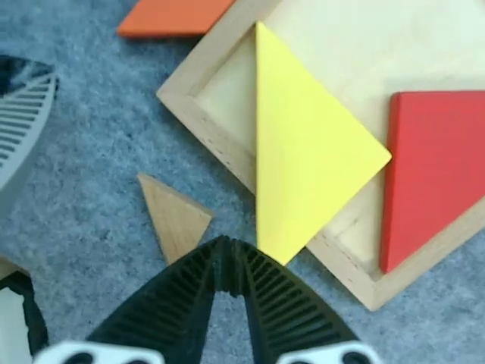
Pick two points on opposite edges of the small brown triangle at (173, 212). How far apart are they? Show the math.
True size ≈ 2.0 cm
Edge pixels: (151, 219), (199, 204)
Size in the image = √((199 − 151)² + (219 − 204)²) = 50 px
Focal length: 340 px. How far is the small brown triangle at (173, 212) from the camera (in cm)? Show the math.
Depth = focal length × true size / size in the image = 340 × 2.0 / 50 = 13.6 cm
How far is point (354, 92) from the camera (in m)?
0.13
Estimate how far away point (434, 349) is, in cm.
14.4
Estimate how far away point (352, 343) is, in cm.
7.7
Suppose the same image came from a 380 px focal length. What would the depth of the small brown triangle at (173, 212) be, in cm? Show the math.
Depth = focal length × true size / size in the image = 380 × 2.0 / 50 = 15.2 cm
